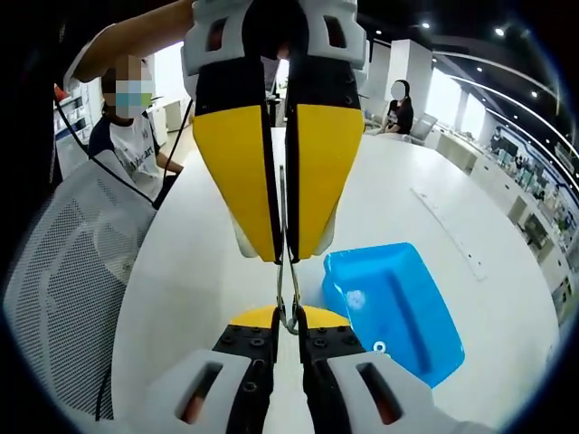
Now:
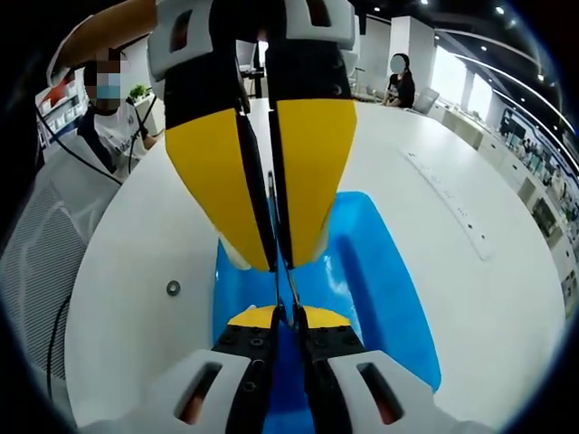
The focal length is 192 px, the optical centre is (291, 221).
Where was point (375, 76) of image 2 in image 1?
[374, 99]
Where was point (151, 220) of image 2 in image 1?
[216, 257]
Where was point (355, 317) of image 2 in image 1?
[406, 327]
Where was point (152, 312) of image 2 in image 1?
hidden
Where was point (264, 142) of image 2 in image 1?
hidden
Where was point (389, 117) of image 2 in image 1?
[399, 153]
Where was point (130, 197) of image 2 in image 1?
[176, 228]
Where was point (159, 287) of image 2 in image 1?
hidden
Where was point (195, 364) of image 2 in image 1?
on the gripper
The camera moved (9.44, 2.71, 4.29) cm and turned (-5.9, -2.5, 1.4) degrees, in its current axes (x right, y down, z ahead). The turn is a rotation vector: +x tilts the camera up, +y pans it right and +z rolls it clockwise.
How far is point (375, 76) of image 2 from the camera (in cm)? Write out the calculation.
Same point in image 1: (374, 99)
Lens distortion: too large to triangulate
Depth ≈ 264.2 cm
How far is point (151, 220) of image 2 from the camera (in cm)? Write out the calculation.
Same point in image 1: (216, 257)
Lens distortion: too large to triangulate
Depth ≈ 20.2 cm
